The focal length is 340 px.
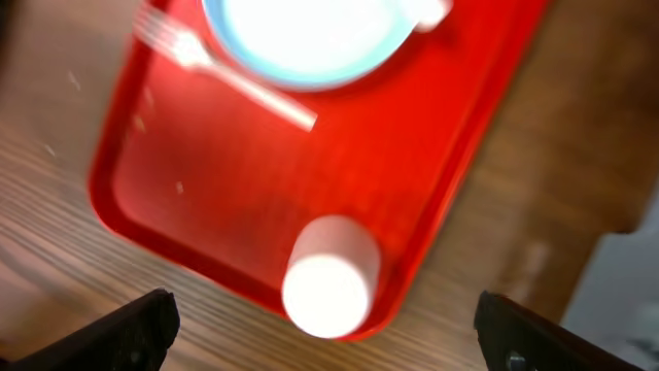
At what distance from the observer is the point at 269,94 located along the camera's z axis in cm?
28.8

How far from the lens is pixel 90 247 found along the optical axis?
0.326 m

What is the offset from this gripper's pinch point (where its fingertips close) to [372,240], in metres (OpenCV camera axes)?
(0.039, 0.013, 0.188)

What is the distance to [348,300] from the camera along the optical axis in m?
0.208

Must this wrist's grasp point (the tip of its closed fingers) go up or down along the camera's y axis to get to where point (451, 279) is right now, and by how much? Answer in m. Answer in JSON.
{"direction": "down", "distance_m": 0.047}

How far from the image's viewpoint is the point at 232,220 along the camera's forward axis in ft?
0.994

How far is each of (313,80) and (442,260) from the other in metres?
0.187

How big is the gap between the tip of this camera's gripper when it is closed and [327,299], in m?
0.121

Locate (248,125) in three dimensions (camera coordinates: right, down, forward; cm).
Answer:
(-6.8, -5.2, 29.3)

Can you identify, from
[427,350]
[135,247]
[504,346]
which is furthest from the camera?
[135,247]

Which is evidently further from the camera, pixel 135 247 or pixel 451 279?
pixel 135 247

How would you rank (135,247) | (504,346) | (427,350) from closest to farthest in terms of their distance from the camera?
(504,346) < (427,350) < (135,247)

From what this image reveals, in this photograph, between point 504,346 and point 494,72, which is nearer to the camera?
point 504,346

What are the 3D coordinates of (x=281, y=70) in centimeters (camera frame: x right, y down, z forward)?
(-3.7, -9.6, 28.0)

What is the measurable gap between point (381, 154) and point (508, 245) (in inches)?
5.17

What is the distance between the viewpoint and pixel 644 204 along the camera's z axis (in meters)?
0.264

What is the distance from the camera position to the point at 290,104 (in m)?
0.287

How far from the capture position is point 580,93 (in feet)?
0.860

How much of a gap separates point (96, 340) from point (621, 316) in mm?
321

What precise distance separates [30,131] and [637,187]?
543 millimetres

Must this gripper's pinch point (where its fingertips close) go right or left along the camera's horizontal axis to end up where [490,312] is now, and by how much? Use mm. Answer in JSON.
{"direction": "right", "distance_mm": 43}

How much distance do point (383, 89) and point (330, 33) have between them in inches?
2.49

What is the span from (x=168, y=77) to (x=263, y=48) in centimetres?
9.2

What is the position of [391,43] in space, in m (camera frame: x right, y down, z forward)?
(0.051, -0.110, 0.261)

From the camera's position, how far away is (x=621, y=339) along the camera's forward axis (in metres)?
0.238

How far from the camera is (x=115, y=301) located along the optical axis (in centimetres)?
32.8

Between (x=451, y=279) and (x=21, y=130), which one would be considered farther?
(x=21, y=130)
